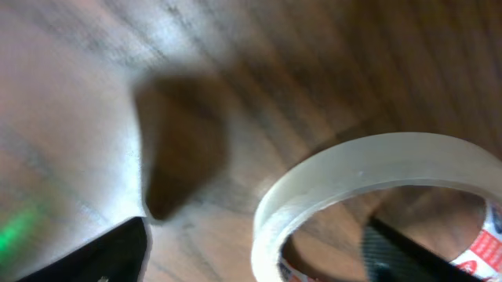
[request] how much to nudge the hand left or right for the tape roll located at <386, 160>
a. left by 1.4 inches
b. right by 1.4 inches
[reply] b
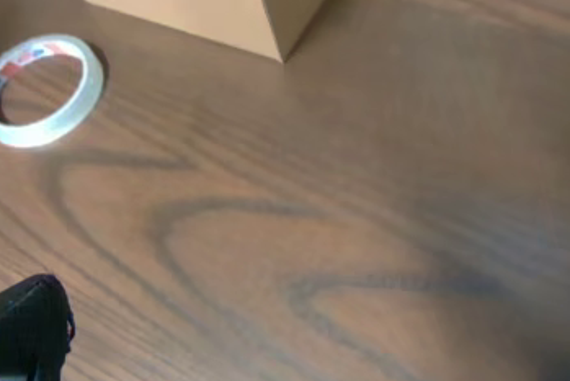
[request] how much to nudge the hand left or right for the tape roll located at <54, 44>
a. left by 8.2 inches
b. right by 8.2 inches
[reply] a
